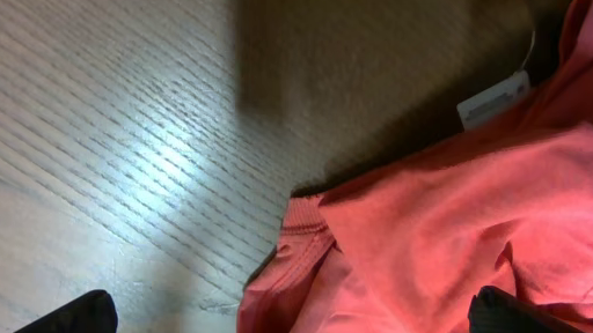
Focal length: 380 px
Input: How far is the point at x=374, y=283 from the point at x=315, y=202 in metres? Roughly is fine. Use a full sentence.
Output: A straight line from the point at x=374, y=283 to the point at x=315, y=202 would be 0.04 meters long.
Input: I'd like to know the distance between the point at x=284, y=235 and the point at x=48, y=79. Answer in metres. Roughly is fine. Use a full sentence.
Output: Taking depth into account, the point at x=284, y=235 and the point at x=48, y=79 are 0.12 meters apart.
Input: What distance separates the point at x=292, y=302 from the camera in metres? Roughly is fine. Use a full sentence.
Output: The camera sees the point at x=292, y=302 at a depth of 0.19 meters.
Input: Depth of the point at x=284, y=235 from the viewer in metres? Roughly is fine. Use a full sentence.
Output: The point at x=284, y=235 sits 0.18 meters from the camera.
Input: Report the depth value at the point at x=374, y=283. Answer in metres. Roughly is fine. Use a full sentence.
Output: The camera's distance to the point at x=374, y=283 comes out to 0.16 meters.
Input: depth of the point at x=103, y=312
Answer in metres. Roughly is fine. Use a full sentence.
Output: The image puts the point at x=103, y=312 at a depth of 0.09 meters.
